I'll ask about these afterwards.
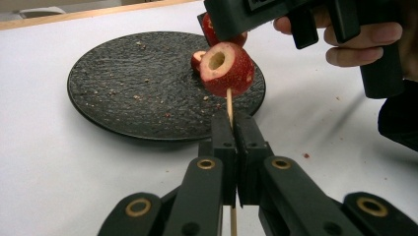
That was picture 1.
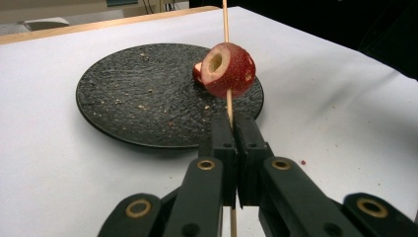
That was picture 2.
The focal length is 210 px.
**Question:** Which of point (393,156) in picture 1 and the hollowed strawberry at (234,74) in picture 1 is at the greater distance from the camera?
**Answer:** point (393,156) in picture 1

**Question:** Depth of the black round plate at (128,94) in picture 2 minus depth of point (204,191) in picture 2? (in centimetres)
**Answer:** 18.2

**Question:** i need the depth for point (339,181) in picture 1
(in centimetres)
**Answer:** 18.4

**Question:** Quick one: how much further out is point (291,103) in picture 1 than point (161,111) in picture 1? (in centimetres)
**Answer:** 5.2

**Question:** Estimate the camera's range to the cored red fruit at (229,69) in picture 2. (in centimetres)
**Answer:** 11.8

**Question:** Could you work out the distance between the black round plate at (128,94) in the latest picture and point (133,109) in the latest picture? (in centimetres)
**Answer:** 2.8

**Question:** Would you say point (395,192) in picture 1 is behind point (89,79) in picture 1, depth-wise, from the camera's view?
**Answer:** nope

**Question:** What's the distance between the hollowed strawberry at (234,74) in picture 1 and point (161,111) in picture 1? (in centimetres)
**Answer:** 10.9

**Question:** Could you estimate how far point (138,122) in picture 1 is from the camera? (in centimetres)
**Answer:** 18.6

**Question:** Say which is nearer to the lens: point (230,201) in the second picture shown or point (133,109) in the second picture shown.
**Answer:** point (230,201) in the second picture shown

